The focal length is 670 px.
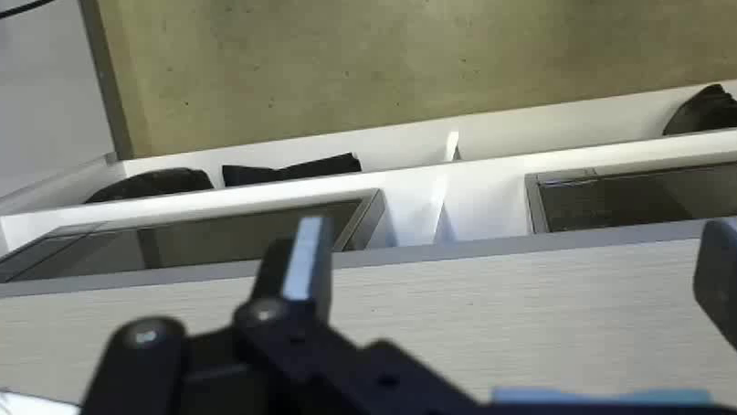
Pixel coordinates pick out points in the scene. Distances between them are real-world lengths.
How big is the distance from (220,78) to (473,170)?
85.1 centimetres

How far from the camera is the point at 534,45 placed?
54.88 inches

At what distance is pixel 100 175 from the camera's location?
1.510m

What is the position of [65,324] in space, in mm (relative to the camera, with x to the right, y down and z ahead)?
(-278, 107, 631)

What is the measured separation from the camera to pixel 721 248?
14.9cm

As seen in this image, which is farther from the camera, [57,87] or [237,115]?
[237,115]

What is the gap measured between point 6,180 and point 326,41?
2.294 feet

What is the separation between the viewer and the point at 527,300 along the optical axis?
526 mm

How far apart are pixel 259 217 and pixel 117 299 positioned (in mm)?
380

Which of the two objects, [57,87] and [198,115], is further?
[198,115]

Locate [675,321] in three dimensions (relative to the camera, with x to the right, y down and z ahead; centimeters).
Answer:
(23.1, 8.5, 50.4)

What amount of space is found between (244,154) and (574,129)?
27.91 inches

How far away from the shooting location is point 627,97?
1267 millimetres

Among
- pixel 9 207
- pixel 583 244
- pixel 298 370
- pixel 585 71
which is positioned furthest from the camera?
pixel 585 71

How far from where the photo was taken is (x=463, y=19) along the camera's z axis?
4.636 feet

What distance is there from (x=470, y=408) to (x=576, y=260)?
445 mm

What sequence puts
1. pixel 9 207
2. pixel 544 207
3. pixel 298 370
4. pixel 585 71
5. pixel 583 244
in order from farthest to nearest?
1. pixel 585 71
2. pixel 9 207
3. pixel 544 207
4. pixel 583 244
5. pixel 298 370

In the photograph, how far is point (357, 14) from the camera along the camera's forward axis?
1.463m

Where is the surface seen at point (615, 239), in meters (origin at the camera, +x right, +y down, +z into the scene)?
(0.188, 0.024, 0.506)

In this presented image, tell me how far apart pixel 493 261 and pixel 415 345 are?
0.326 feet

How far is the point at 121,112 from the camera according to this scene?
1642 mm

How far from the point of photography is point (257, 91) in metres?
1.575

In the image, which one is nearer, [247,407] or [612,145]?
[247,407]
